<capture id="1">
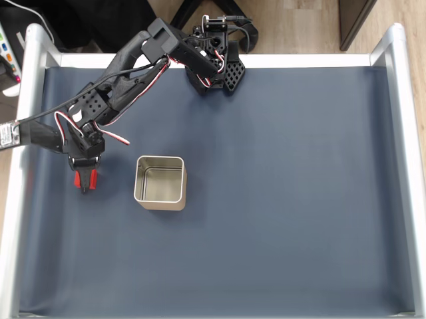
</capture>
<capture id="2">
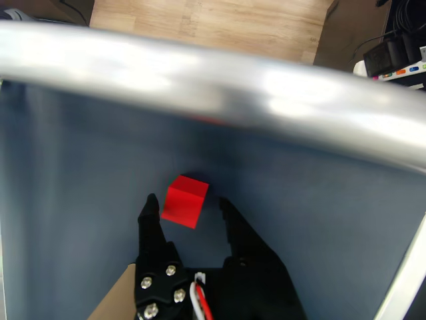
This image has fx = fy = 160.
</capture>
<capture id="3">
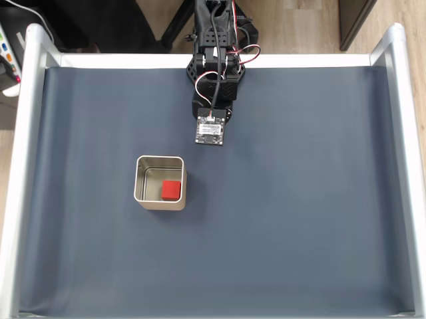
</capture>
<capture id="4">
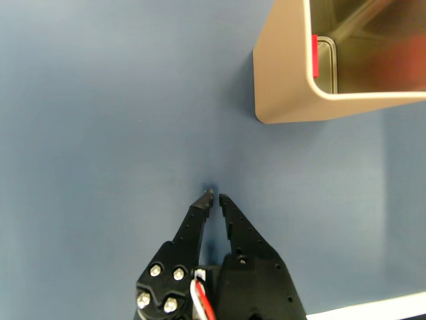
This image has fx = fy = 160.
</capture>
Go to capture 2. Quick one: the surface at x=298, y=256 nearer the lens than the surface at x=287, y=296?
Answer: no
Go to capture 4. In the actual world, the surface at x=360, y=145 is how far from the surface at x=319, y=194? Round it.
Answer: 6 cm
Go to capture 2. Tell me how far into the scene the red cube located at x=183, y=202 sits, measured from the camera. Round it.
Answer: 13 cm
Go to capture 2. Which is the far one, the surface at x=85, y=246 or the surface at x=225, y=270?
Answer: the surface at x=85, y=246
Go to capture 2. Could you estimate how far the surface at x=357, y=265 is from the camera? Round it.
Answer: 14 cm
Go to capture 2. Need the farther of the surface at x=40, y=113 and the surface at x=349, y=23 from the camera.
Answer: the surface at x=349, y=23
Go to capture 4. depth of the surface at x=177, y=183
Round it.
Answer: 15 cm
